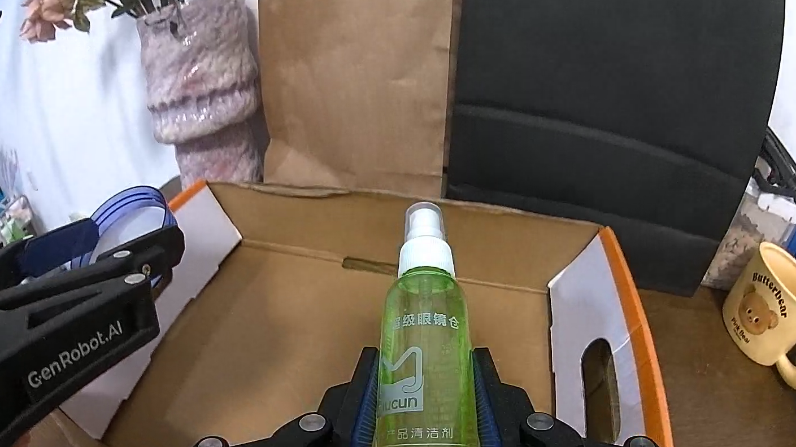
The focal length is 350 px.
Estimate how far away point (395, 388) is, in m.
0.094
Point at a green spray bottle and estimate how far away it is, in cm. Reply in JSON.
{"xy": [426, 380], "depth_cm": 9.3}
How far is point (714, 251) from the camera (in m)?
0.229
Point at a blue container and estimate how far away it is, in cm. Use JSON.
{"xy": [129, 216], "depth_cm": 13.1}
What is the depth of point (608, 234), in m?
0.203
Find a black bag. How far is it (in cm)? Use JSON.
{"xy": [618, 75], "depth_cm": 17.9}
